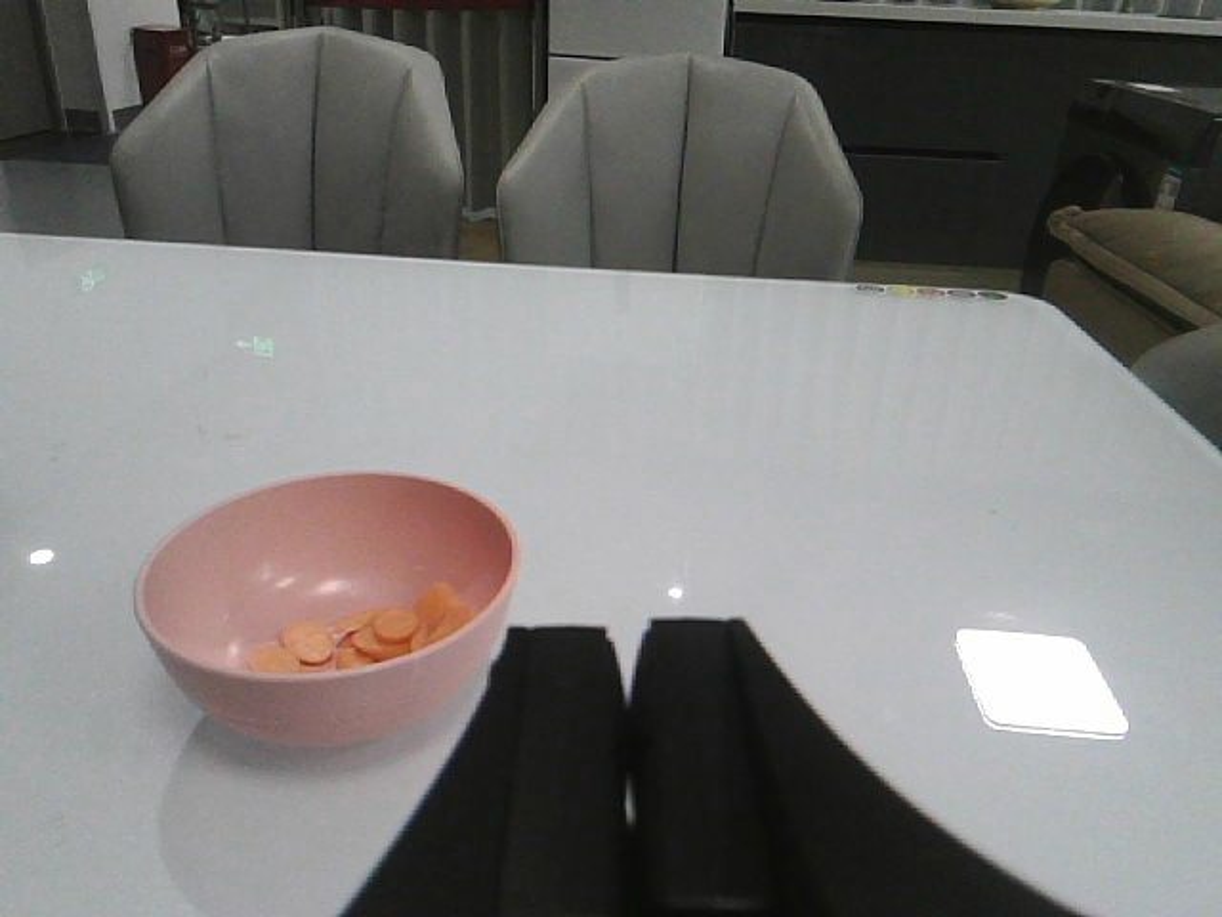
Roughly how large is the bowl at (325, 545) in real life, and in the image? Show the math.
Physical span ≈ 12.3 cm
Edge pixels: (136, 608), (506, 608)
Span in the image = 506 - 136 = 370 px
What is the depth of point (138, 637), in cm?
39.6
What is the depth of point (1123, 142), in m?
1.828
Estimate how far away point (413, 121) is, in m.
1.301
